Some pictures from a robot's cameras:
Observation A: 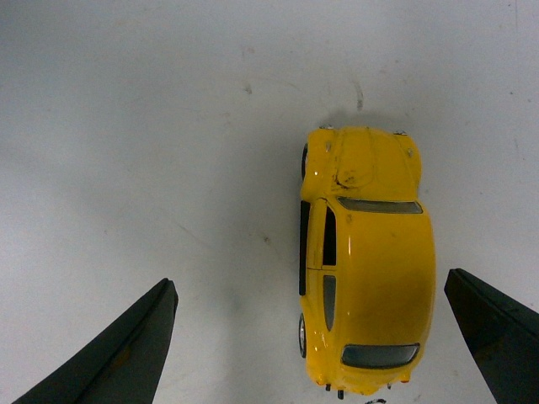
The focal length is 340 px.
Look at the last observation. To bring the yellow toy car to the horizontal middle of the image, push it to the left.
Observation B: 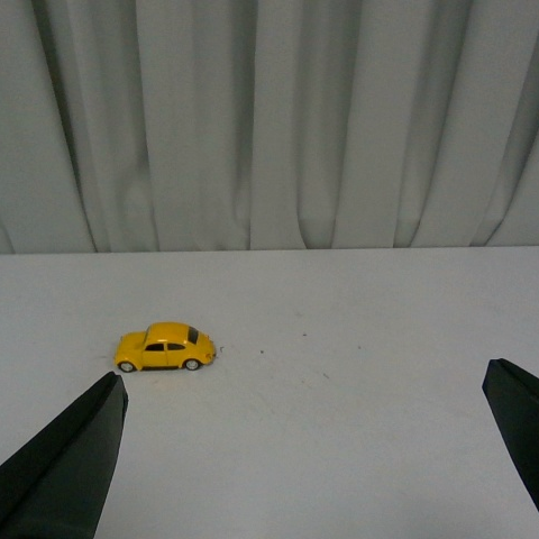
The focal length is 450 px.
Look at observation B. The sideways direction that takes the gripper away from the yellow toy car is right.
